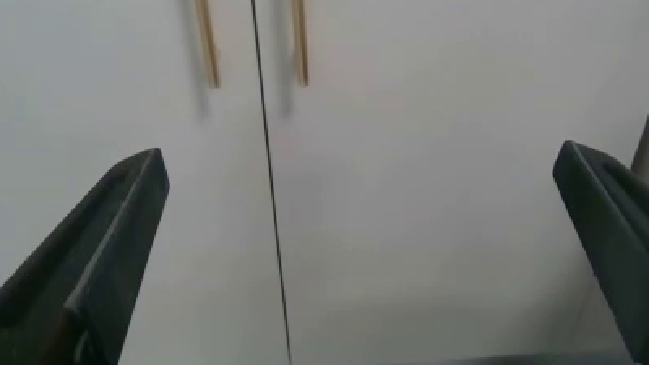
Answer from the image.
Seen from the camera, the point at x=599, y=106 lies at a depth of 54.8 cm.
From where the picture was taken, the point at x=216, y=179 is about 55.6 cm away.
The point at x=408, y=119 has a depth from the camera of 53.4 cm.
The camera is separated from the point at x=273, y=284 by 66.0 cm.
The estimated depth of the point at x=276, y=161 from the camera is 55.0 cm.
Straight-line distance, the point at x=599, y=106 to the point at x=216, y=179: 40.7 cm.
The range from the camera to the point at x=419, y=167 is 57.3 cm.
